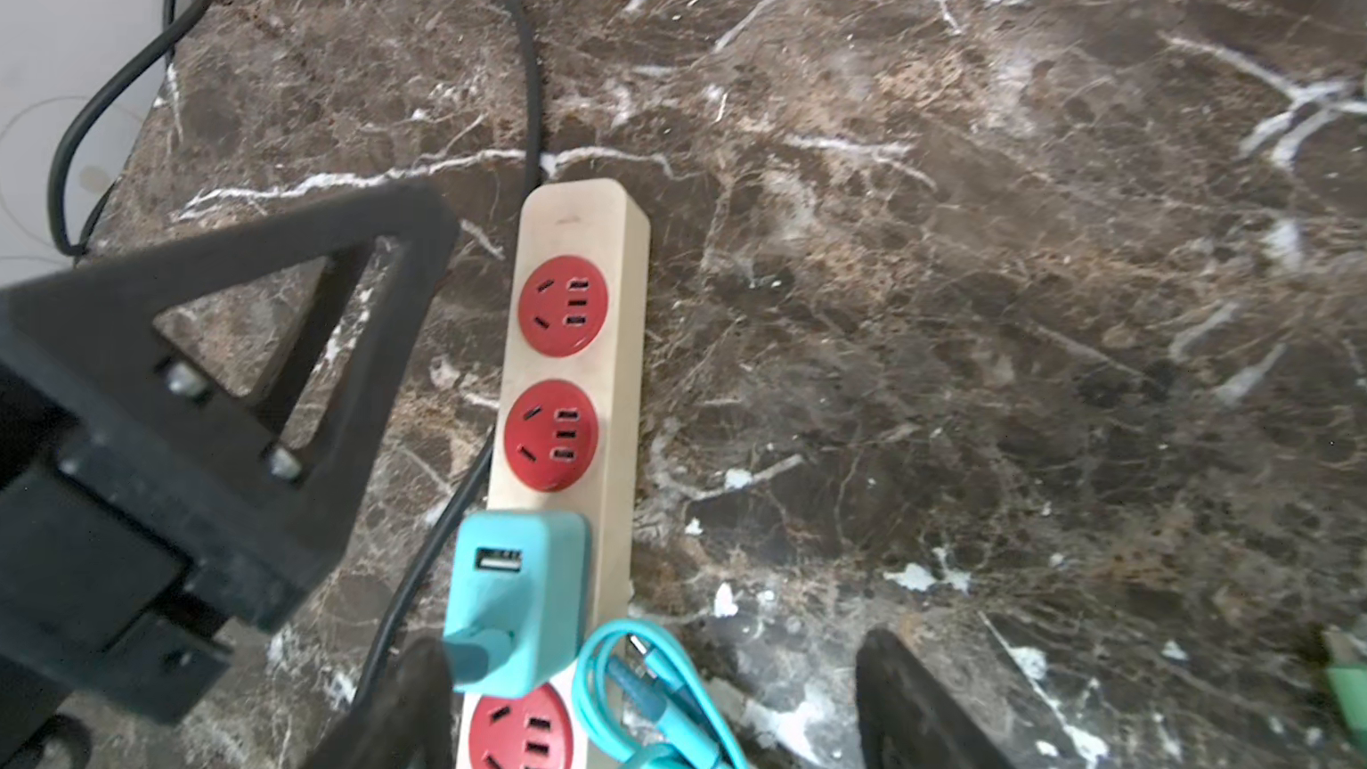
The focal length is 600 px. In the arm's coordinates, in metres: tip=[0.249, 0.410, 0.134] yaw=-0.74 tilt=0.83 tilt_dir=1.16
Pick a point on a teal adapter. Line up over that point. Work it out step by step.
Teal adapter: at (522, 553)
Spot straight below the gripper: (775, 596)
Error right in the image ≈ -0.050 m
Error up in the image ≈ 0.014 m
Image right, in the arm's axes = (cos(yaw), sin(yaw)) = (cos(-0.74), sin(-0.74)) = (0.738, -0.674)
Image up, in the arm's axes = (-sin(yaw), cos(yaw)) = (0.674, 0.738)
Move = error right * image right + error up * image up = -0.050 * (0.738, -0.674) + 0.014 * (0.674, 0.738) = (-0.027, 0.044) m
New position = tip + move = (0.249, 0.410) + (-0.027, 0.044) = (0.222, 0.454) m
Length of the move = sqrt((-0.027)^2 + 0.044^2) = 0.052 m
Lined up already (within 0.02 m)? 0.052 >= 0.02, so no
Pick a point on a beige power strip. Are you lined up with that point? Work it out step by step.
Beige power strip: at (581, 219)
Spot straight below the gripper: (775, 596)
Error right in the image ≈ -0.062 m
Error up in the image ≈ 0.126 m
Image right, in the arm's axes = (cos(yaw), sin(yaw)) = (cos(-0.74), sin(-0.74)) = (0.738, -0.674)
Image up, in the arm's axes = (-sin(yaw), cos(yaw)) = (0.674, 0.738)
Move = error right * image right + error up * image up = -0.062 * (0.738, -0.674) + 0.126 * (0.674, 0.738) = (0.039, 0.135) m
New position = tip + move = (0.249, 0.410) + (0.039, 0.135) = (0.288, 0.545) m
Length of the move = sqrt(0.039^2 + 0.135^2) = 0.141 m
Lined up (within 0.02 m)? 0.141 >= 0.02, so no
